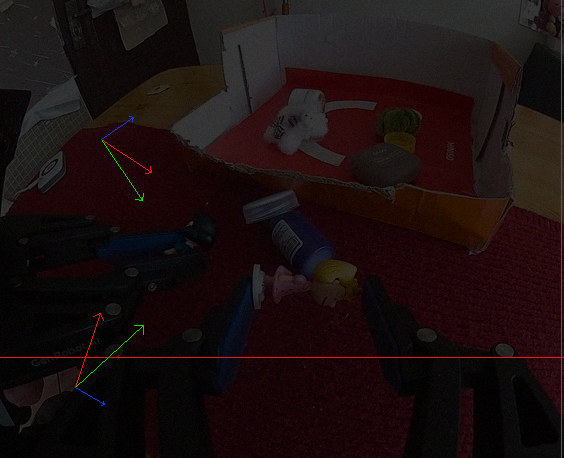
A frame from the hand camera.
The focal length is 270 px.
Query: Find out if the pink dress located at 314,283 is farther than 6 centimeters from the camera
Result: Yes
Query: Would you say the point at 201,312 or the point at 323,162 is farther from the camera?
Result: The point at 323,162
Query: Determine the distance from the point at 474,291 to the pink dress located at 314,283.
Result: 11.4 centimeters
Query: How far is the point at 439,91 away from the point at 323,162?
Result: 18.3 centimeters
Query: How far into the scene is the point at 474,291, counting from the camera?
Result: 14.4 centimeters
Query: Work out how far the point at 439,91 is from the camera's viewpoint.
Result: 25.6 centimeters
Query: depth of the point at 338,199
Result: 18.7 centimeters
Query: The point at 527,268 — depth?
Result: 14.1 centimeters
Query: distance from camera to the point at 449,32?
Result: 19.9 centimeters
